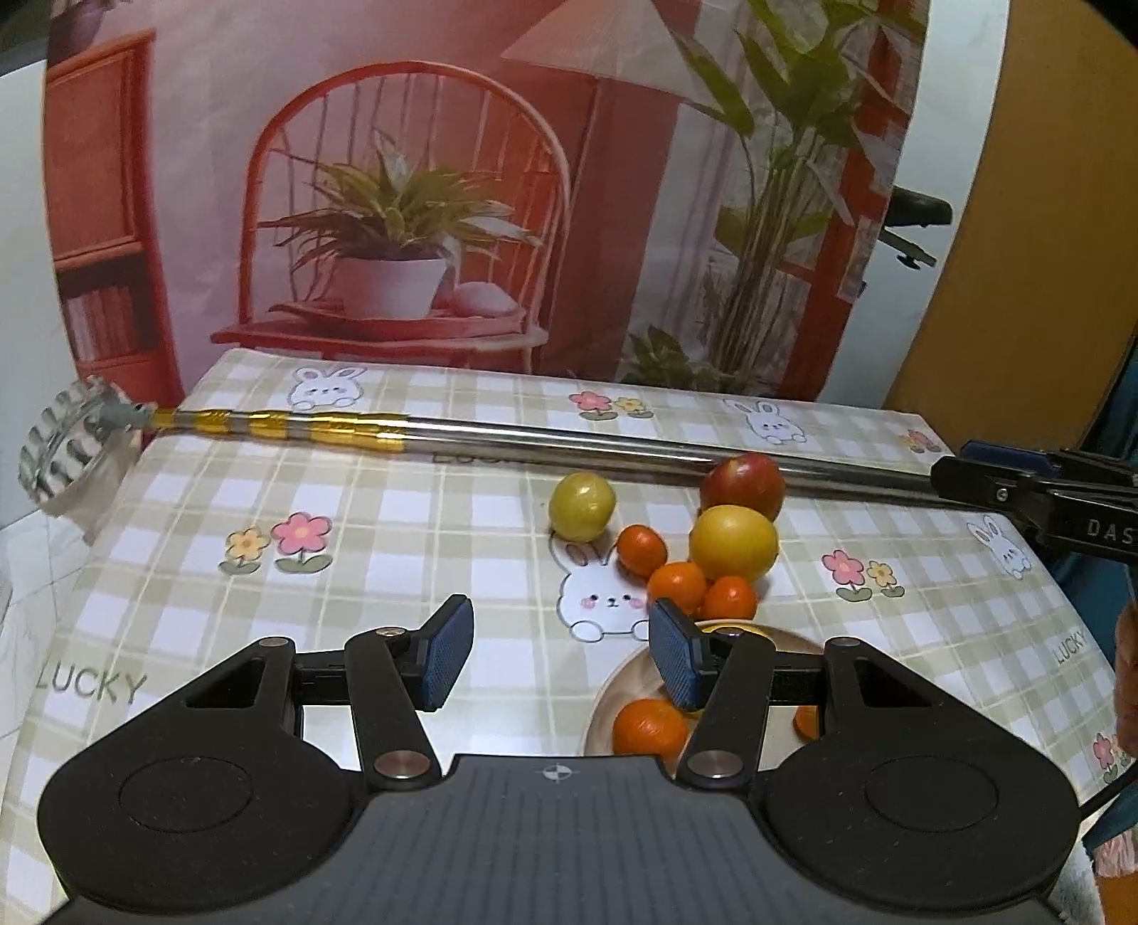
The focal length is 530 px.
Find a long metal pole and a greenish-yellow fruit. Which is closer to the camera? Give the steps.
Long metal pole: at (569, 442), depth ≈ 40.0 cm
Greenish-yellow fruit: at (582, 505), depth ≈ 33.1 cm
Depths: 33.1 < 40.0
Closer to the camera: greenish-yellow fruit
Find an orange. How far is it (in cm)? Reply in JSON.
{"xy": [649, 725], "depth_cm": 22.3}
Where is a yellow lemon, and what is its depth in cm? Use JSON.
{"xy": [734, 542], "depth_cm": 31.4}
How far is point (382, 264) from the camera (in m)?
0.574
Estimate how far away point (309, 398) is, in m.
0.430
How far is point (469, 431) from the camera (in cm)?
38.9
